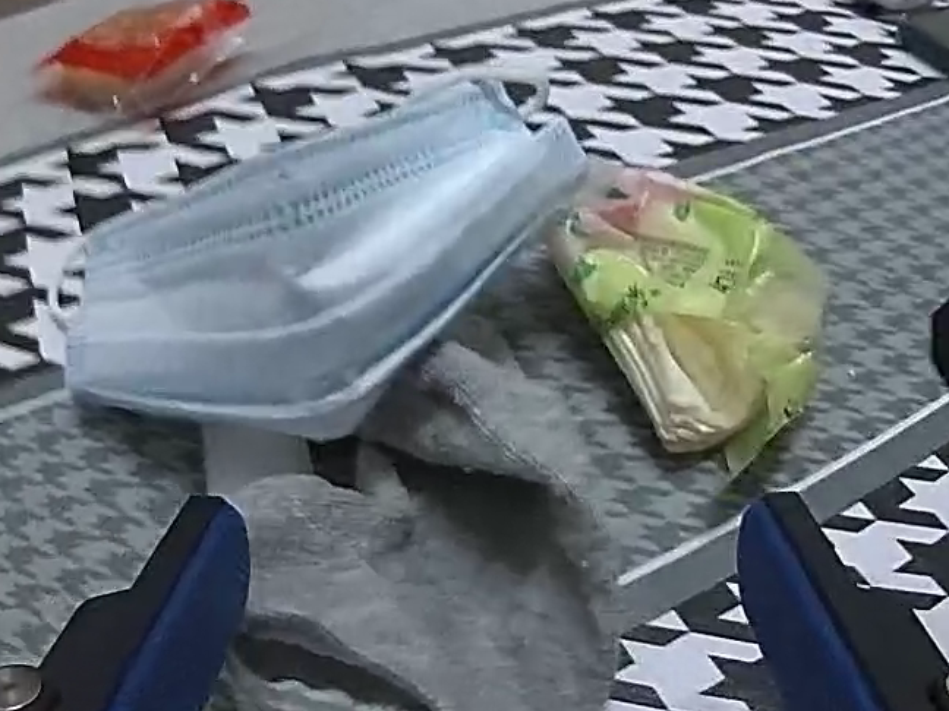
Could a parallel gripper set to 0.99 inches close around the blue face mask? Return a boolean. Answer: False
What size is the blue face mask along its longest edge? Answer: Around 4.9 inches.
Estimate the distance between the camera and the blue face mask. Answer: Around 6.0 inches.
